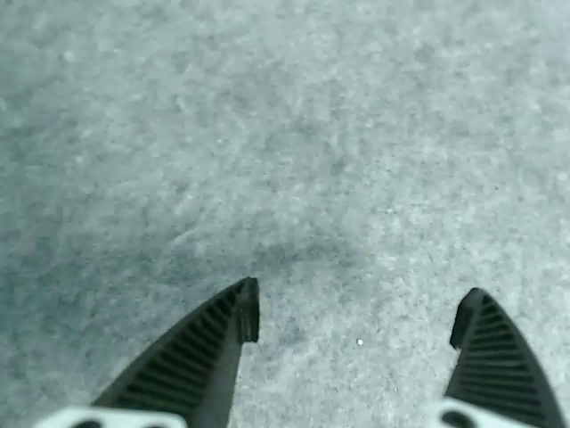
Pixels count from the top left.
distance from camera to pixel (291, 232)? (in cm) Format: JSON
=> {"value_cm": 16.2}
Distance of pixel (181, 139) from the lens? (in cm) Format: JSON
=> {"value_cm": 16.2}
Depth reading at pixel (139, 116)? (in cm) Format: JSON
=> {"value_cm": 16.2}
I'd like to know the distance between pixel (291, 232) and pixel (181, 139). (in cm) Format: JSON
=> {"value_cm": 5.8}
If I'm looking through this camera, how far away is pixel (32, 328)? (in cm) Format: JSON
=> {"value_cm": 15.4}
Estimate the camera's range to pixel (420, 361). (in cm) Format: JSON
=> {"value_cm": 16.3}
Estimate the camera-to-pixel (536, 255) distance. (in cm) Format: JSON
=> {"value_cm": 17.0}
